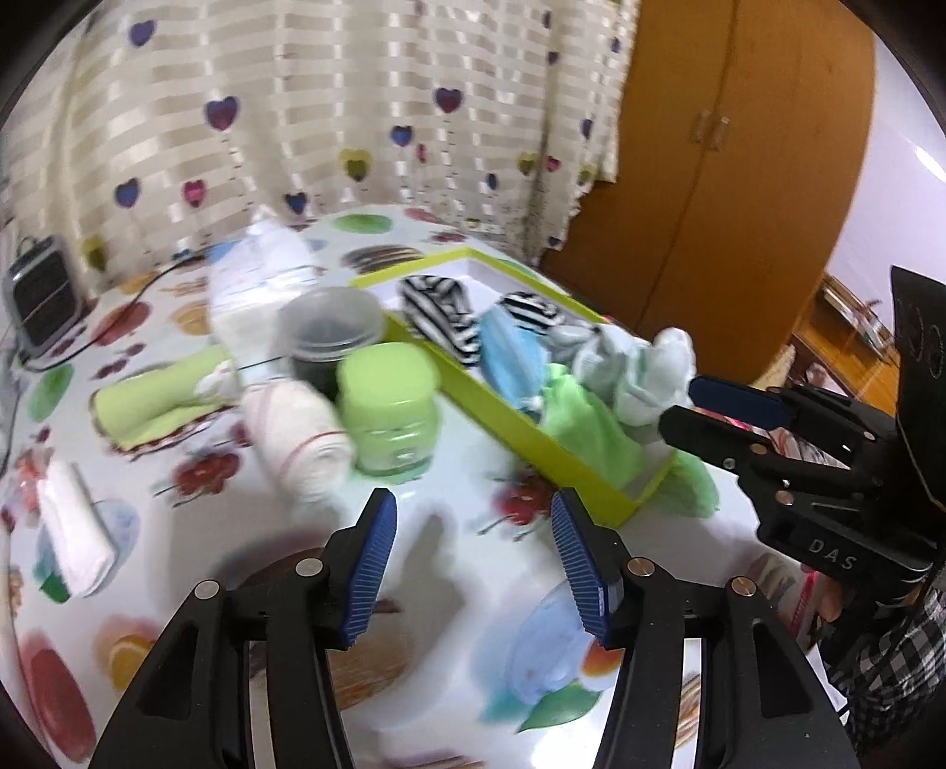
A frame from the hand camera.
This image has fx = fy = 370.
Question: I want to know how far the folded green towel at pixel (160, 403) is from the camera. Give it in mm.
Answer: 160 millimetres

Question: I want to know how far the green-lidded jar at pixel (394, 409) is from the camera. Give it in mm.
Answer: 167 millimetres

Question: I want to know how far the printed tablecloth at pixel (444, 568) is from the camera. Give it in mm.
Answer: 171 millimetres

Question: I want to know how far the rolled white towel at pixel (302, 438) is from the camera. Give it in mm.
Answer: 160 millimetres

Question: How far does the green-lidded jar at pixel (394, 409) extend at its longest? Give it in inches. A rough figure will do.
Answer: 3 inches

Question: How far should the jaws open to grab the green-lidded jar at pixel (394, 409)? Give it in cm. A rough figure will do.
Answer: 5 centimetres

